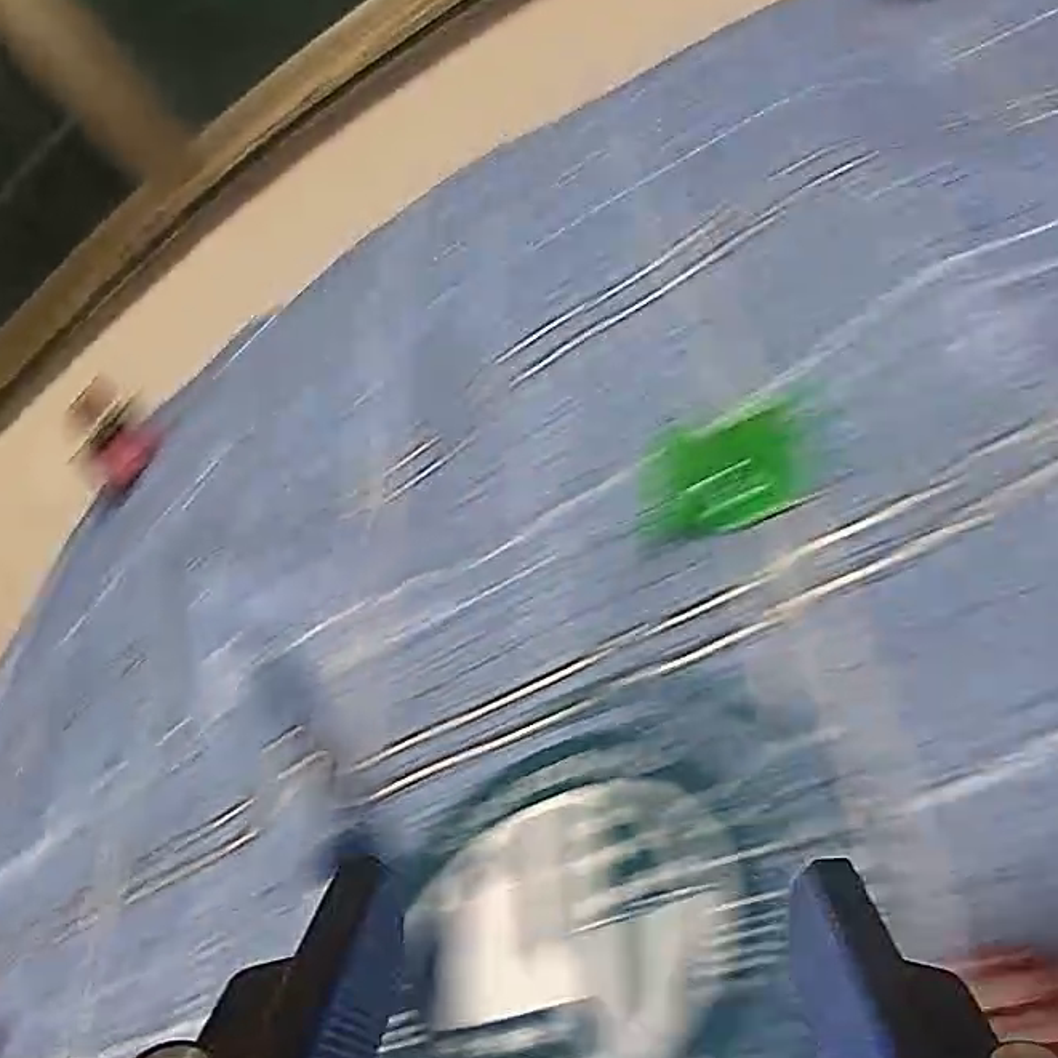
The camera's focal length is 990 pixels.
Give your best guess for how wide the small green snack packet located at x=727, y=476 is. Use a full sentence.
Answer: To grasp the small green snack packet located at x=727, y=476, the gripper must open about 5.4 centimeters.
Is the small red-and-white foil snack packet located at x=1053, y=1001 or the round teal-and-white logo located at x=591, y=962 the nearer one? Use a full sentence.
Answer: Between the small red-and-white foil snack packet located at x=1053, y=1001 and the round teal-and-white logo located at x=591, y=962, the one that comes first in depth is the small red-and-white foil snack packet.
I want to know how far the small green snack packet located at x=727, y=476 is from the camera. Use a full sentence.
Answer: The small green snack packet located at x=727, y=476 sits 28.1 centimeters from the camera.
